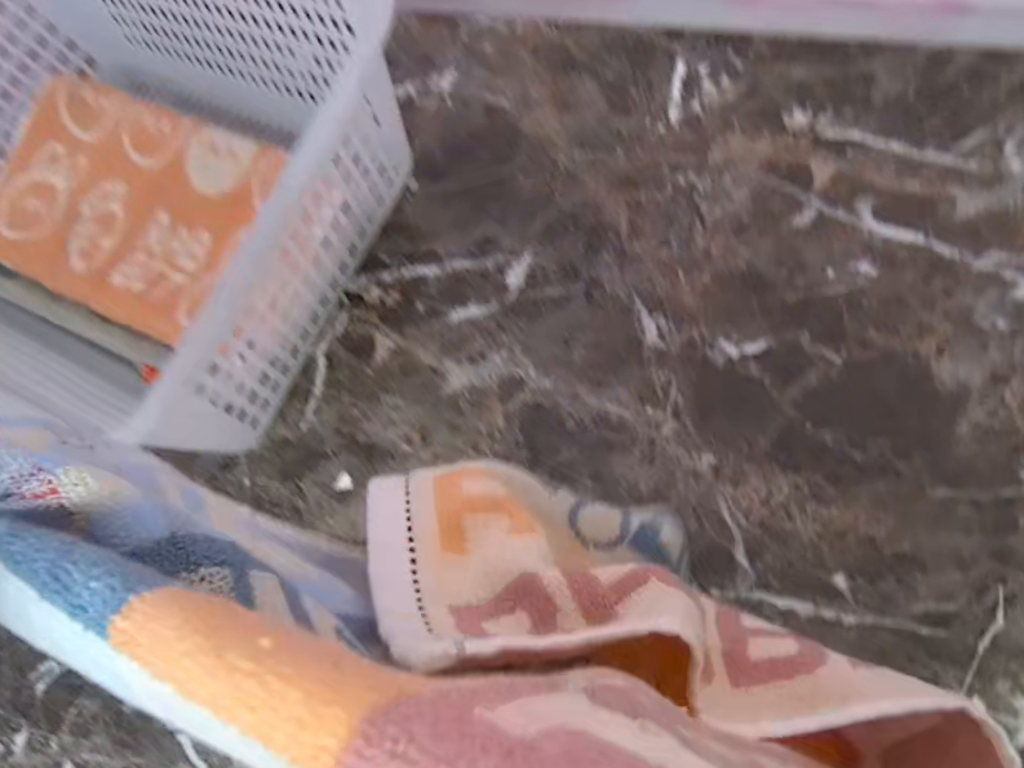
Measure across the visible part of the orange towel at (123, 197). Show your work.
Real size ≈ 12.3 cm
Edge pixels: (70, 300), (169, 110)
Size in the image = √((169 - 70)² + (300 - 110)²) = 214 px
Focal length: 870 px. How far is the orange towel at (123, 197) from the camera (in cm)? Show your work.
Depth = focal length × real size / size in the image = 870 × 12.3 / 214 = 50.0 cm
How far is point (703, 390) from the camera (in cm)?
42.3
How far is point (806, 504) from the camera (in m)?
0.394
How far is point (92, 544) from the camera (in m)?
0.188
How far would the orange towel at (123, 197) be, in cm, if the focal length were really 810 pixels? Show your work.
Depth = focal length × real size / size in the image = 810 × 12.3 / 214 = 46.6 cm
